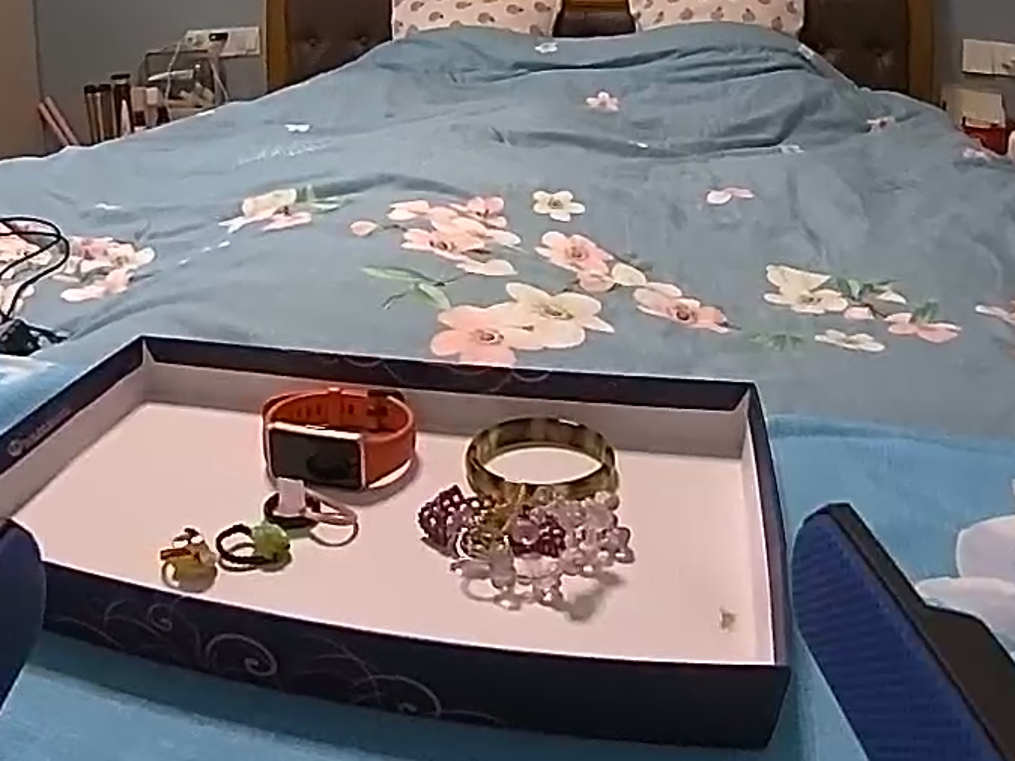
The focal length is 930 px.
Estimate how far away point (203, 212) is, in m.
1.11
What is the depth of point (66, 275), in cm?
100.6
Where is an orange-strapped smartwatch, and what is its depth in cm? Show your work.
Pixel: (336, 438)
Edge pixels: (263, 439), (415, 439)
Apparent size = 415 - 263 = 152 px
True size ~ 6.3 cm
Distance from the camera = focal length * true size / apparent size = 930 * 6.3 / 152 = 38.5 cm
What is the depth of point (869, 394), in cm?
58.5
